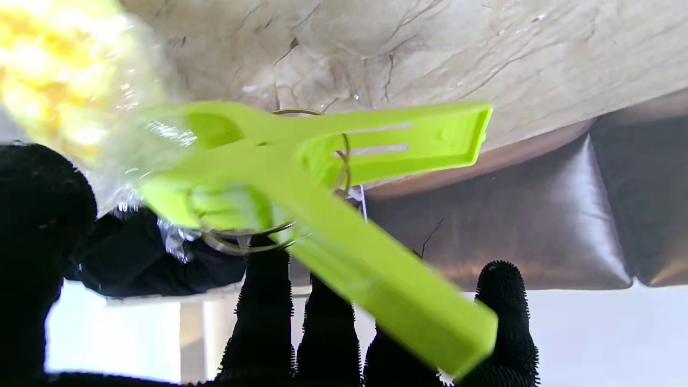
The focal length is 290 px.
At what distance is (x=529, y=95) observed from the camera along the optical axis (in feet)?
1.031

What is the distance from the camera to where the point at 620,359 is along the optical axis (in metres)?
0.327

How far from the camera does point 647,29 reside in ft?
0.758

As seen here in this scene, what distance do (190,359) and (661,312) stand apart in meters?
1.136

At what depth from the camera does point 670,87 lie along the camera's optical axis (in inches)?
12.80

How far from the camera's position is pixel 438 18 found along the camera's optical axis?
19.7 centimetres

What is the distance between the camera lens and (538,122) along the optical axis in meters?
0.383

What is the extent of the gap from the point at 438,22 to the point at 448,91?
10.0 cm

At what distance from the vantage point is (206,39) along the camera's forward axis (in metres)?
0.201

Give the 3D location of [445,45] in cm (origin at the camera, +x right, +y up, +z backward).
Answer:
(8.3, 12.0, -22.2)

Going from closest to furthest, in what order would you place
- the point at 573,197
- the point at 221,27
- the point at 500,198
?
the point at 221,27 < the point at 573,197 < the point at 500,198

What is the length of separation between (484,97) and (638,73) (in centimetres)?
15.4

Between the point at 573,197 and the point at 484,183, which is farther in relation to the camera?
the point at 484,183

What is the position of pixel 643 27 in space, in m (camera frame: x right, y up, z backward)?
(0.246, 0.141, -0.229)

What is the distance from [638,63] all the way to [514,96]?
108 mm

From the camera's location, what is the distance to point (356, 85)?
25.8 cm

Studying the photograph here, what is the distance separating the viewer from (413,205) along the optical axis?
540 millimetres

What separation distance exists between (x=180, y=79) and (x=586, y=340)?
51.7 centimetres

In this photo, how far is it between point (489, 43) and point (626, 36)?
0.121 meters

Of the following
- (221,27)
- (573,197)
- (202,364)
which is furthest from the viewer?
(202,364)

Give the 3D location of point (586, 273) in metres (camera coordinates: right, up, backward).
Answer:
(0.313, -0.087, -0.363)

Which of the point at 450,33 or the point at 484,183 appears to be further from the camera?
the point at 484,183

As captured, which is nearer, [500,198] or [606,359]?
[606,359]
